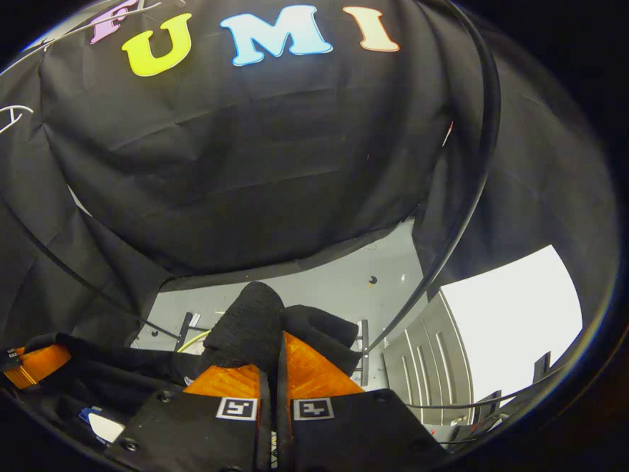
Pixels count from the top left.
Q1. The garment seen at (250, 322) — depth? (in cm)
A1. 12.2

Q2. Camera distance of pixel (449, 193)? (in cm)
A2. 91.6

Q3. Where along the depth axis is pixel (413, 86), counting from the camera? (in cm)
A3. 64.0

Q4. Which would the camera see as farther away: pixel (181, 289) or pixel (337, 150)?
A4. pixel (181, 289)

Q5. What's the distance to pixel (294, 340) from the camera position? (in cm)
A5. 12.6

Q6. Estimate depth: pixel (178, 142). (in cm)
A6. 64.6

